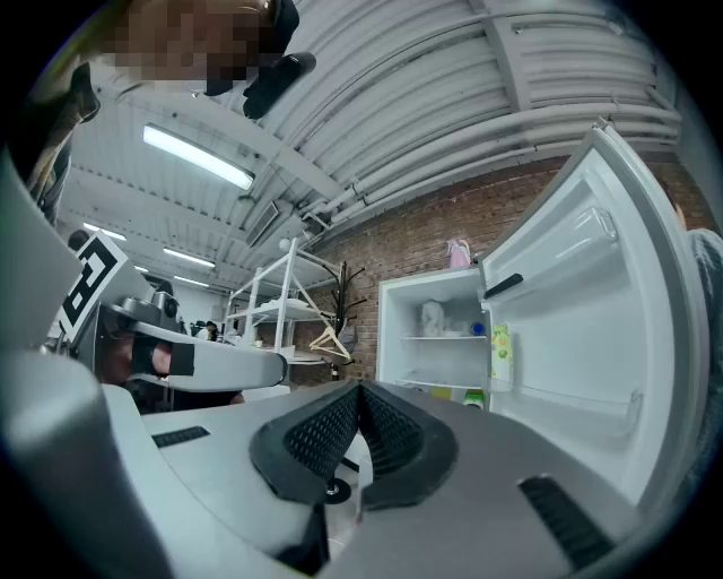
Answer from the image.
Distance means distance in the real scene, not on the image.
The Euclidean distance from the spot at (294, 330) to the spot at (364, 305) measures 1.27 m.
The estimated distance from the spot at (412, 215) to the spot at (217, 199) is 2.73 m.
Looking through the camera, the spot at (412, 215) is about 1.48 m away.
